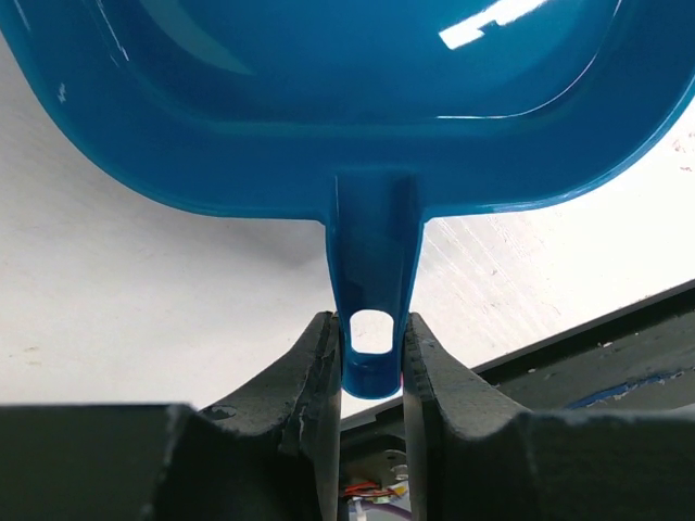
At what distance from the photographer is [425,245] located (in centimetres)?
15.6

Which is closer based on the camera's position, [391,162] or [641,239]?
[391,162]

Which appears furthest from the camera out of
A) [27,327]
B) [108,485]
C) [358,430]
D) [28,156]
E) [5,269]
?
[358,430]

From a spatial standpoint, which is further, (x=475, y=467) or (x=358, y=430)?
(x=358, y=430)

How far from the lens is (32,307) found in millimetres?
167

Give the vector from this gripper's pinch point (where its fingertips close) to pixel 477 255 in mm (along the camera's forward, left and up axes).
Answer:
(13, -36, 22)

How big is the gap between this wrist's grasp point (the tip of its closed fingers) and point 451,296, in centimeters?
4.4

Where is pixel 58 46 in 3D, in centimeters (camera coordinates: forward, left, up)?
(8.6, 5.0, 3.8)

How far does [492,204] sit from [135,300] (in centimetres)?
12.8

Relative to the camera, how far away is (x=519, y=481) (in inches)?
1.30

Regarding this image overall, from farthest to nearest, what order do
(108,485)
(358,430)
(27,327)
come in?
(358,430) > (27,327) > (108,485)

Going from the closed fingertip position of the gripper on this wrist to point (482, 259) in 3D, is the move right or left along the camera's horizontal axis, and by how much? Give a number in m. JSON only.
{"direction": "right", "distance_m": 0.039}

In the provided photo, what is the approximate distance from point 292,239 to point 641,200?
11.3cm

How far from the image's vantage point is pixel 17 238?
14.2 cm

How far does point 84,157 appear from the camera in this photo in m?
0.122

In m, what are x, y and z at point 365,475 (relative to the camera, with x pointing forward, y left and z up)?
(0.331, -0.013, -0.152)

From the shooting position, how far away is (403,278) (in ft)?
0.379

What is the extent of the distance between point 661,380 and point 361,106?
0.253 meters

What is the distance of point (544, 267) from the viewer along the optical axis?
0.558 ft

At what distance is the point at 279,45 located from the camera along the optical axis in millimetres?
101

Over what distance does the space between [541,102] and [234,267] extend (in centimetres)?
10.5

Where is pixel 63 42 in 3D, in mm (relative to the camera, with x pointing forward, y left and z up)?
(87, 50, 39)

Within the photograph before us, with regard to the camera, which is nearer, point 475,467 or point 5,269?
point 475,467

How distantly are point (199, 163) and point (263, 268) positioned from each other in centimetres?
6.1

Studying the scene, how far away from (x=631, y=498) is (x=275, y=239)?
0.129m

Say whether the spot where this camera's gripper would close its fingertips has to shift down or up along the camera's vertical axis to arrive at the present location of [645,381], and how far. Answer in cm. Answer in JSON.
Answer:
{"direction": "down", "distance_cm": 5.0}

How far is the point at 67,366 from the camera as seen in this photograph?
7.80 inches
